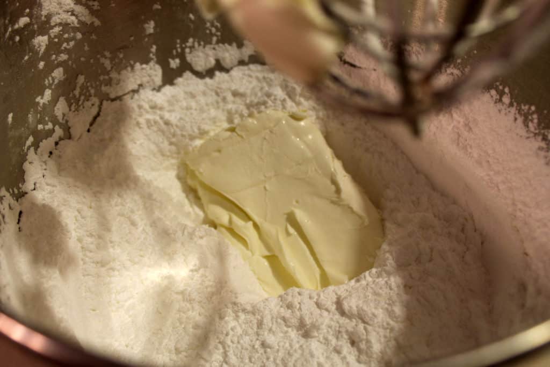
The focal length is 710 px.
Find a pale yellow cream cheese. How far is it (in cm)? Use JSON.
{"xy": [287, 202], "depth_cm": 28.2}
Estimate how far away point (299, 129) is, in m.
0.294
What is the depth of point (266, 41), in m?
0.170
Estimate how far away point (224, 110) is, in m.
0.304
